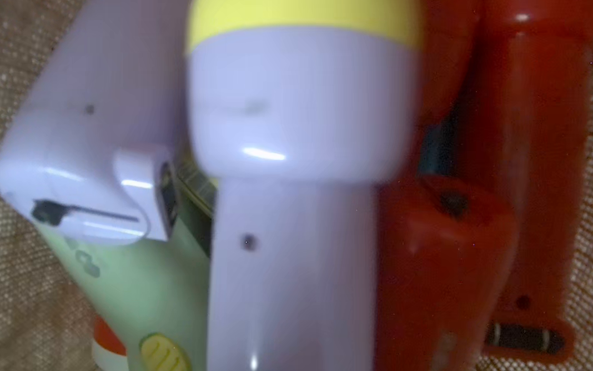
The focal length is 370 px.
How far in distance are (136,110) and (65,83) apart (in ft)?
0.05

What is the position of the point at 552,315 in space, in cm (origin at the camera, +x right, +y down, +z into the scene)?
(6.8, 3.3, 10.0)

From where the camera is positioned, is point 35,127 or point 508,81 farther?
point 508,81

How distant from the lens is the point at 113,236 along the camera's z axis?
0.260ft

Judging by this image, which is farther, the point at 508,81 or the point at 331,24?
the point at 508,81

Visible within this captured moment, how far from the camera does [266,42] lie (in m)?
0.07

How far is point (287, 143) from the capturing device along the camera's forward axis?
0.07 metres

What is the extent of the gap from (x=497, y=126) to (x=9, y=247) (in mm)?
166

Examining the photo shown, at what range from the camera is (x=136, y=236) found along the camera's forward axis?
0.259 ft

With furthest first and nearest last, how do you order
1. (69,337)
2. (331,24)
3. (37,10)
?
(69,337), (37,10), (331,24)

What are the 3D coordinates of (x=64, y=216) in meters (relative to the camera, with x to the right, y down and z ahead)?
(-0.050, 0.006, 0.078)

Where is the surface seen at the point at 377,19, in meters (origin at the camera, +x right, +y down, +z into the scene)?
(0.014, -0.028, 0.070)

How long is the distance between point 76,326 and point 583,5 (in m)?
0.21

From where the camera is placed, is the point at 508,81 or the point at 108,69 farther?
the point at 508,81

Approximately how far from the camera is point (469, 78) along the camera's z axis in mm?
113

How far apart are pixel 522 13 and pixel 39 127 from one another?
0.12 m

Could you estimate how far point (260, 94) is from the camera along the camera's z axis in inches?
2.57

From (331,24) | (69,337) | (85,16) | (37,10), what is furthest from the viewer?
(69,337)

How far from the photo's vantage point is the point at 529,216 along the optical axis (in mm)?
102

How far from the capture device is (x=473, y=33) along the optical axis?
106 mm

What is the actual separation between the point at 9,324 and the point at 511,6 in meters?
0.20

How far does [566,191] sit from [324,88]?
80mm

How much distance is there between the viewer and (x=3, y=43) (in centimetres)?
11.4
